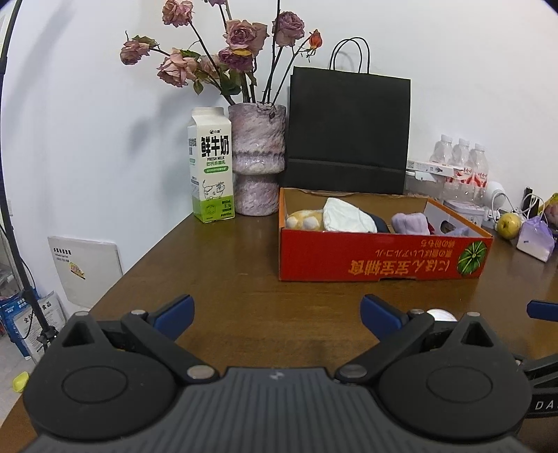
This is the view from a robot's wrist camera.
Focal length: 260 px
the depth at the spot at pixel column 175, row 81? The camera is 36.9 cm from the spot at pixel column 175, row 81.
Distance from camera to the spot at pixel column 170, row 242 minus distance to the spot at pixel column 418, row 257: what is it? The spot at pixel column 170, row 242 is 12.3 cm farther back.
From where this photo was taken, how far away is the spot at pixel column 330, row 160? 51.7 cm, roughly.
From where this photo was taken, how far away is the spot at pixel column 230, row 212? Around 54.6 cm.
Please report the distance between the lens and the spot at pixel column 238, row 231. 48.5 cm from the camera.
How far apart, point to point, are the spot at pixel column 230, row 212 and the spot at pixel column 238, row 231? About 7.9 cm.
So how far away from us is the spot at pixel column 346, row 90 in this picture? I'd estimate 46.4 cm.
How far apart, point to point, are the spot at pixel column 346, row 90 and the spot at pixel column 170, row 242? Just about 45.1 cm.
